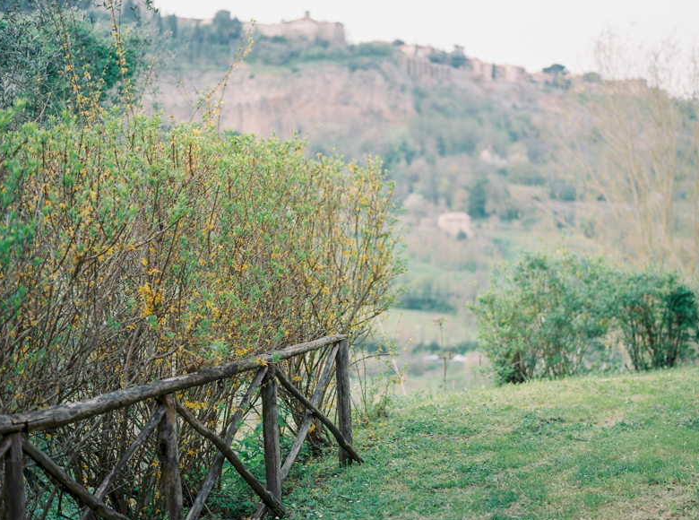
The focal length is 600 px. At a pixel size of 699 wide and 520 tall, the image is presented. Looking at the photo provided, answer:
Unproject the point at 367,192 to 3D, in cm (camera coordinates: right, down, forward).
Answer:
(20, -73, 645)

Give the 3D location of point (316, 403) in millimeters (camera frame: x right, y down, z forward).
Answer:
(-280, 1240, 5198)

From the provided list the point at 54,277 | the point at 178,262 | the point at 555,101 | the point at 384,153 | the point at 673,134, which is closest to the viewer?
the point at 54,277

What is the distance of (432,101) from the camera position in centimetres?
4845

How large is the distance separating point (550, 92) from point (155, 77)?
137ft

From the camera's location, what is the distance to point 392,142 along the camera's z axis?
44543 mm

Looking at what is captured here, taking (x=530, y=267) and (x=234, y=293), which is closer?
(x=234, y=293)

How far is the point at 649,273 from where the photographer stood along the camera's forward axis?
10791 mm

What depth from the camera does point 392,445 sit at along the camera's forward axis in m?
5.71

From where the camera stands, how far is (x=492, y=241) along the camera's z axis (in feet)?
110

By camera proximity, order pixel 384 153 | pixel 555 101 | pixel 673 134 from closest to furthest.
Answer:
pixel 673 134 < pixel 555 101 < pixel 384 153

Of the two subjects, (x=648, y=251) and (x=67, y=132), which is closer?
(x=67, y=132)

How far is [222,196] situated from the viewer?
163 inches

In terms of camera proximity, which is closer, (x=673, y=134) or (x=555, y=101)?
(x=673, y=134)

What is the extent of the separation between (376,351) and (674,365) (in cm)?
701

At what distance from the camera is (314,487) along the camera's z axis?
15.5 ft

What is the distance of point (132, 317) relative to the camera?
3.36m

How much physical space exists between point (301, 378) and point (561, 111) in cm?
1694

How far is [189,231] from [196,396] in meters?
1.07

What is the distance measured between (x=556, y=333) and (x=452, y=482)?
6451 mm

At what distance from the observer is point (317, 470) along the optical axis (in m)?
5.07

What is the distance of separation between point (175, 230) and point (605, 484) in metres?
3.43

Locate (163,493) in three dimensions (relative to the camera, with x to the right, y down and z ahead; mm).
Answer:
(-1090, 1369, 3566)
